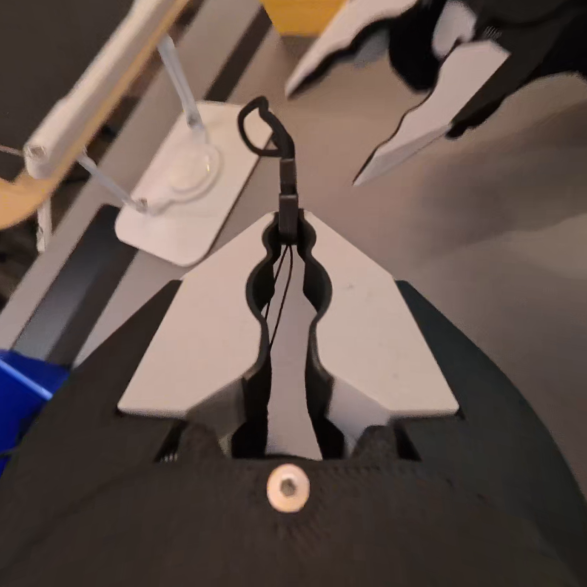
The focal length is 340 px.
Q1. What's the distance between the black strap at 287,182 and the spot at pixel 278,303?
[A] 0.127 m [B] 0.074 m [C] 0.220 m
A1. C

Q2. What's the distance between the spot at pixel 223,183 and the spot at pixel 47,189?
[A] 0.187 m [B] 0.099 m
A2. A

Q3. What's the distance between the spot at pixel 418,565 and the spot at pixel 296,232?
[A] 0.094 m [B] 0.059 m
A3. A

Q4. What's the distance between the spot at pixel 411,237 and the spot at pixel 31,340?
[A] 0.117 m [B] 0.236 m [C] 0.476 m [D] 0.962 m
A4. C

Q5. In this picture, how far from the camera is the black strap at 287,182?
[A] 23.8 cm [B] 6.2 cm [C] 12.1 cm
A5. C

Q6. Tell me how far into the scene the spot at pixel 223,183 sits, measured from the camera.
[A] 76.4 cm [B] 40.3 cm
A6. B

